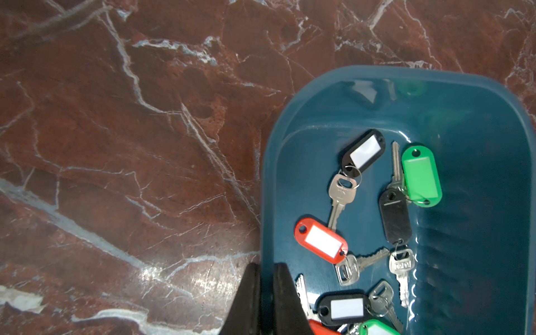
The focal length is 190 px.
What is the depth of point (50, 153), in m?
0.121
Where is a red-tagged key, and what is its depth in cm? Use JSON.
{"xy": [315, 236], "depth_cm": 15.2}
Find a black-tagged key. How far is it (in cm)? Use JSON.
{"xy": [393, 205], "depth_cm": 15.9}
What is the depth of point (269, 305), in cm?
8.1
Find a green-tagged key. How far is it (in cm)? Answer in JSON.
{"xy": [425, 193], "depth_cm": 15.3}
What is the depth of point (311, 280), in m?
0.158
